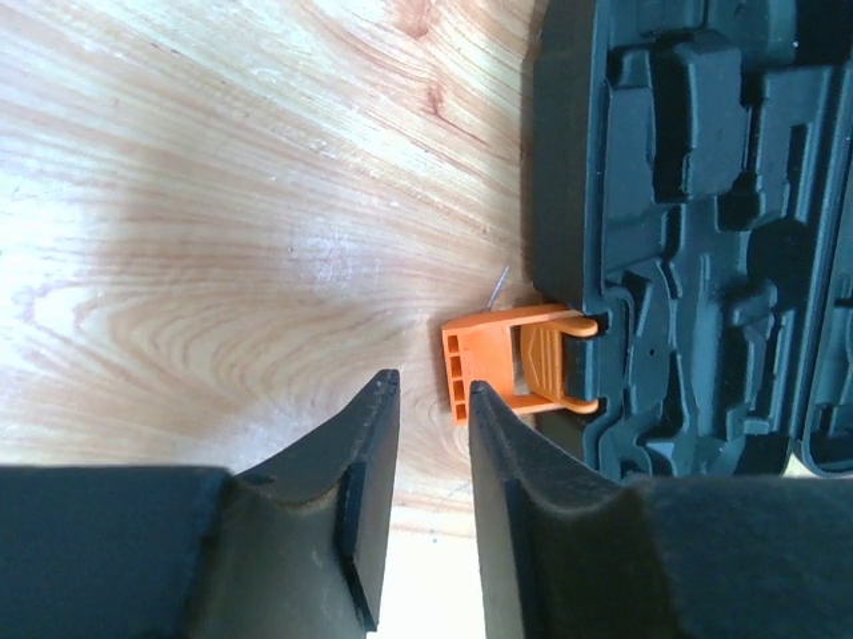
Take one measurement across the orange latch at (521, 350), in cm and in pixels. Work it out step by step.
Physical size ≈ 3.8 cm
Edges: (518, 309), (528, 413)
Size in the image = √((528 − 518)² + (413 − 309)²) = 104 px
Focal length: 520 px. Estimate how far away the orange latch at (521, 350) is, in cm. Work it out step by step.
Distance = focal length × physical size ÷ size in the image = 520 × 3.8 ÷ 104 = 19.0 cm
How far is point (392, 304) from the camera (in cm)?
16.3
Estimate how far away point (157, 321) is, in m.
0.13
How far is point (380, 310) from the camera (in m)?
0.16
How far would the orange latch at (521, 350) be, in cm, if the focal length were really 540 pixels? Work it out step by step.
Distance = focal length × physical size ÷ size in the image = 540 × 3.8 ÷ 104 = 19.7 cm
